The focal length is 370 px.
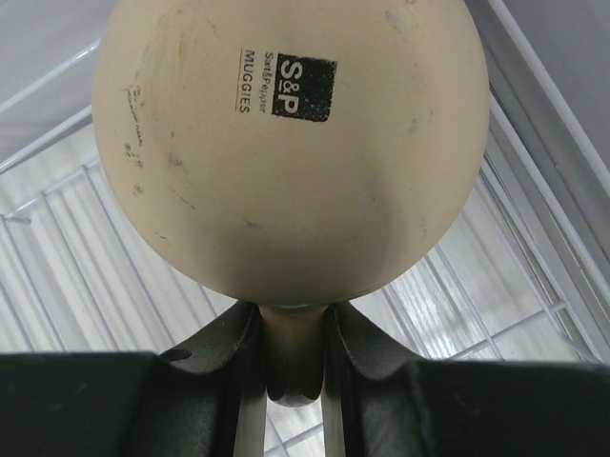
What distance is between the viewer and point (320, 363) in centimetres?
6.8

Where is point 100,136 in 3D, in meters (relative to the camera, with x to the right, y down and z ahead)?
(-0.045, -0.021, 0.082)

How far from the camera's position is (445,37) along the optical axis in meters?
0.076

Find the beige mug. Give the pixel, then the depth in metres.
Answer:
(286,143), 0.074 metres

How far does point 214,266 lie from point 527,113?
0.196 meters

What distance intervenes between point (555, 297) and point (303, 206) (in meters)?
0.193

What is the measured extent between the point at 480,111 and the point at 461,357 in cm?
16.8

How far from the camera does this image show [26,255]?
238 millimetres

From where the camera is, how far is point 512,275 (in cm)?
20.7

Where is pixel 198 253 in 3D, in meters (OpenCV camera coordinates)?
(-0.024, 0.005, 0.084)

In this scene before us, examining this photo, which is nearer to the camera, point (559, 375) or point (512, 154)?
point (559, 375)

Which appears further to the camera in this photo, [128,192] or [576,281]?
[576,281]

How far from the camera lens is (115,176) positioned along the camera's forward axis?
0.270 feet

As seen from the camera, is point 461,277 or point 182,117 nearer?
point 182,117

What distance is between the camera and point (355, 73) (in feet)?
0.237

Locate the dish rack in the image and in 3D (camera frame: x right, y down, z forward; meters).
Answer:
[86, 257], at (-0.138, 0.016, 0.233)

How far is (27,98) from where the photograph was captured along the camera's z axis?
7.75 inches

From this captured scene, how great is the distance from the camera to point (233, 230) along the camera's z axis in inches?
3.12

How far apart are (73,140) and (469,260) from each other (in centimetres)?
25.1
